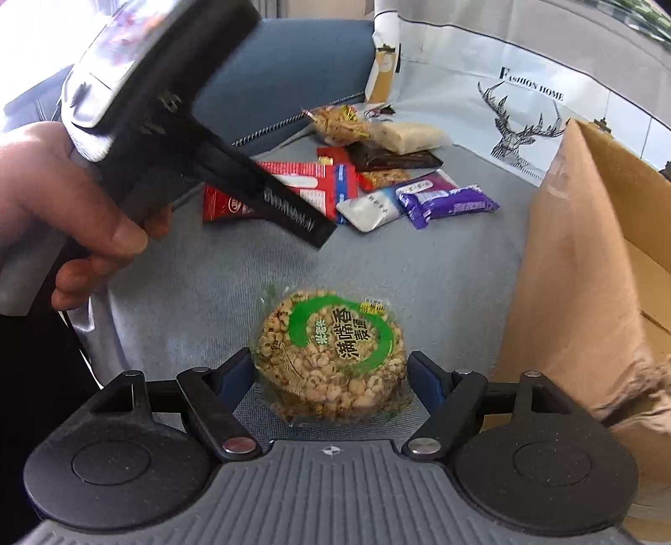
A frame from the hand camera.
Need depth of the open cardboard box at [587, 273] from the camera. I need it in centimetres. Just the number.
10.9
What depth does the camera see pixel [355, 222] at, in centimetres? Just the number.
27.6
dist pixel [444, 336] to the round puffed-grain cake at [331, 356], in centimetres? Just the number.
11.7
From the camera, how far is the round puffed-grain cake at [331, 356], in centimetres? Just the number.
13.6
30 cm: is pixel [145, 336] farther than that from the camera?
no
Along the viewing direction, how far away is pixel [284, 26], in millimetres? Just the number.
318
